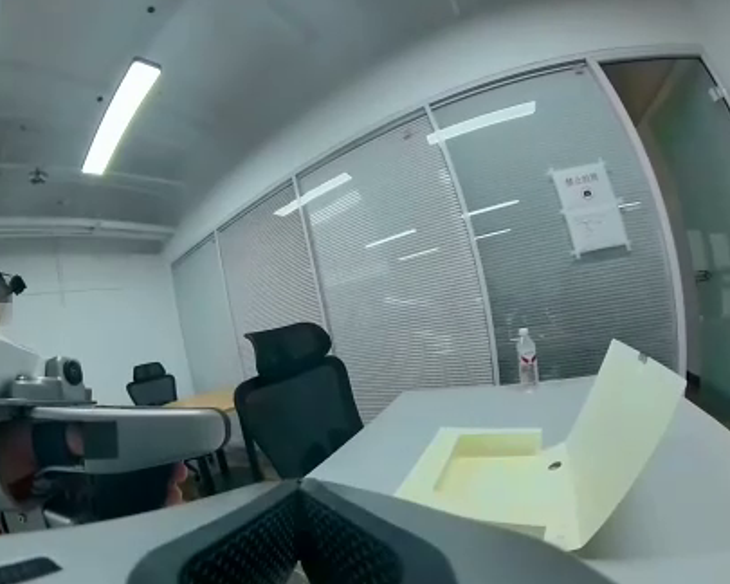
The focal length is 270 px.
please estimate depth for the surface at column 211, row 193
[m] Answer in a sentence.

The surface at column 211, row 193 sits 2.538 m from the camera.

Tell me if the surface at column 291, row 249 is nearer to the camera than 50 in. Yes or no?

No.

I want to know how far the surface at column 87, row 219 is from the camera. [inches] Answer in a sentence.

From where the picture was taken, the surface at column 87, row 219 is about 73.9 in away.

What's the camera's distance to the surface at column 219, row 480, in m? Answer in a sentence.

In camera coordinates, the surface at column 219, row 480 has a depth of 1.720 m.

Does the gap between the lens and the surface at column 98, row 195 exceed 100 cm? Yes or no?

Yes.

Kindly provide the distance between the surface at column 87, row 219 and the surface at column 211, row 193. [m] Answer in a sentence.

In the real scene, the surface at column 87, row 219 and the surface at column 211, row 193 are separated by 1.310 m, point to point.

